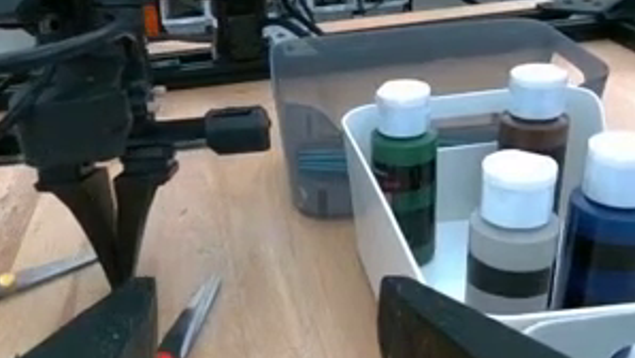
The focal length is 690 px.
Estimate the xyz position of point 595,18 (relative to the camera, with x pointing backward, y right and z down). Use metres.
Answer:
(-0.735, 0.268, -0.158)

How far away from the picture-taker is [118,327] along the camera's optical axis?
0.269ft

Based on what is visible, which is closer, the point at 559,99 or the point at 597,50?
the point at 559,99

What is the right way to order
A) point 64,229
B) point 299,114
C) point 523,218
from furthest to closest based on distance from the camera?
point 64,229
point 299,114
point 523,218

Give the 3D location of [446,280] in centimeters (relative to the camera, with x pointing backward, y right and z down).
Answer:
(-38.7, 6.7, 5.4)

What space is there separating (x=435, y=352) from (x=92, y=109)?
24.1cm

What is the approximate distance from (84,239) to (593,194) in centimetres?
29.9

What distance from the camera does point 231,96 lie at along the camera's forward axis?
66.4cm

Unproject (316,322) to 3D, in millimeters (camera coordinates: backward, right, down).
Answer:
(-360, -2, 74)

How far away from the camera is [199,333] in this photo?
1.158 ft

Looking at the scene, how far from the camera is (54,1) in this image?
28.7 centimetres

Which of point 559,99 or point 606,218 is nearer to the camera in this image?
point 606,218

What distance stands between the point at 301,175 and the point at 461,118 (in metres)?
0.100

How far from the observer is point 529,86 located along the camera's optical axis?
0.369 m

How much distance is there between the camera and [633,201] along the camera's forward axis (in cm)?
29.4

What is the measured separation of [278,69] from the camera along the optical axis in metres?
0.508

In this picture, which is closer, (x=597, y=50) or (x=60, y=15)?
(x=60, y=15)

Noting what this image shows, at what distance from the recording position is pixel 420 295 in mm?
101

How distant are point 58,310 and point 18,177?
0.639 ft

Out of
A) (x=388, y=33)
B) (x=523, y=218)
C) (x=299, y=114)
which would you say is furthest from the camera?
(x=388, y=33)

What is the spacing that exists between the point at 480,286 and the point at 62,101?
19.5 centimetres

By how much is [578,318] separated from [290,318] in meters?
0.164

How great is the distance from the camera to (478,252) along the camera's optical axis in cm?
29.7
